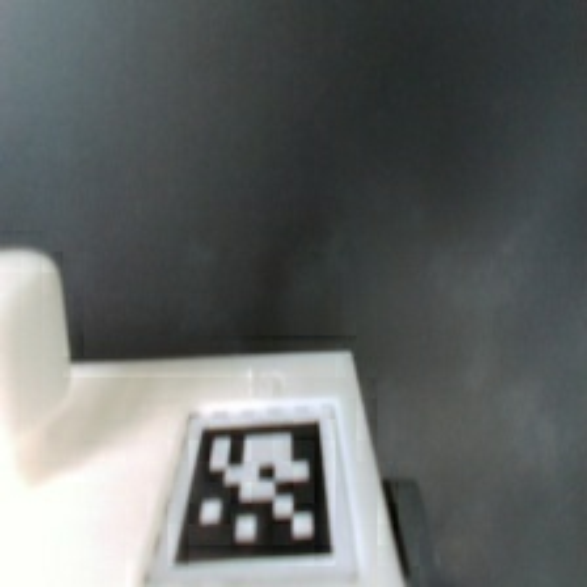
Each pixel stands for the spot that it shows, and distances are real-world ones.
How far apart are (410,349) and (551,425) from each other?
4.5 cm

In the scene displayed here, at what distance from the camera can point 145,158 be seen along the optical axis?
11.2 centimetres

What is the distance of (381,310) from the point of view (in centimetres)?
11.8

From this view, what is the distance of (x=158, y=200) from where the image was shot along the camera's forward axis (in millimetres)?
114

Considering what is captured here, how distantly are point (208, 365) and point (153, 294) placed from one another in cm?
1.9

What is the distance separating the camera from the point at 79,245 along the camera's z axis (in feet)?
0.383

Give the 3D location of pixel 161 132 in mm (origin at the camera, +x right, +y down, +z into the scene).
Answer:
(-37, -24, 111)

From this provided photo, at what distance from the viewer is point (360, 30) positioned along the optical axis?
10.6 centimetres

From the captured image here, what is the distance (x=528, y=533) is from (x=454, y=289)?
0.172 ft

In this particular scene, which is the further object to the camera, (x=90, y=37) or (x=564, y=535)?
(x=564, y=535)

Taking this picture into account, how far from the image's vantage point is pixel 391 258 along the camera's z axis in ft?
0.380

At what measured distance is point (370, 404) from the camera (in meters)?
0.123

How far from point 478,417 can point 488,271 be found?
0.084 feet

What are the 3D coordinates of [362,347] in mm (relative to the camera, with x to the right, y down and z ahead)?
(19, 10, 121)

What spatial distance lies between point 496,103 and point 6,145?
5.16 inches

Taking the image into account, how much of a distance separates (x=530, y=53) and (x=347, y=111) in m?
0.047

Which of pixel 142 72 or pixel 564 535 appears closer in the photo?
pixel 142 72

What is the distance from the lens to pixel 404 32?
10.6 cm

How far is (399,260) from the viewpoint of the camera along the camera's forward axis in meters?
0.116

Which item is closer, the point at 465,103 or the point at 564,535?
the point at 465,103

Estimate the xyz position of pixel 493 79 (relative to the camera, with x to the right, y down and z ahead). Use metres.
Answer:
(0.051, -0.030, 0.107)
